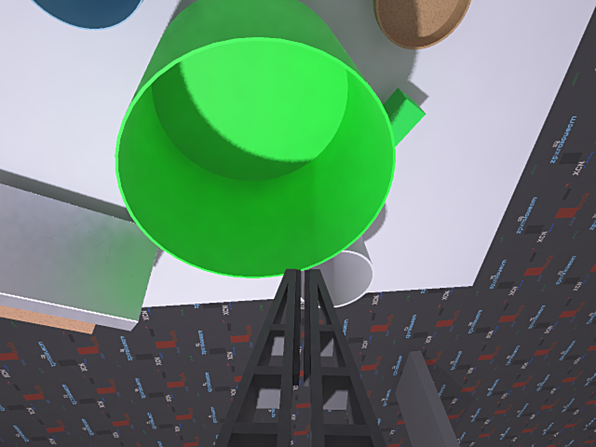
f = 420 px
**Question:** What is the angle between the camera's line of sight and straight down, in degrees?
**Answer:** 39 deg

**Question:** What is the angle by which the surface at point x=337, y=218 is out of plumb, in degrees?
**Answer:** 0 deg

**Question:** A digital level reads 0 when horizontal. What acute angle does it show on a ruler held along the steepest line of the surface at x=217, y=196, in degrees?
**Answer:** 90 deg

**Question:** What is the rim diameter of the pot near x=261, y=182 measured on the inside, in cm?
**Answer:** 19.2 cm

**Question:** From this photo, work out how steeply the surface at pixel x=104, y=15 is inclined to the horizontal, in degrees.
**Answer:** 86 deg

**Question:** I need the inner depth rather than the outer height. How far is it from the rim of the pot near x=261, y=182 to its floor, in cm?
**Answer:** 15.0 cm

